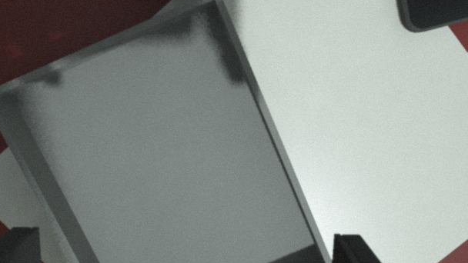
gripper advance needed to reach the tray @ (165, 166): 4.3 in
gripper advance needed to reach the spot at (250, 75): 3.6 in
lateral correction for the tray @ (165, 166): left 1.0 in
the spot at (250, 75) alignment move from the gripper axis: right 1.1 in; up 2.3 in
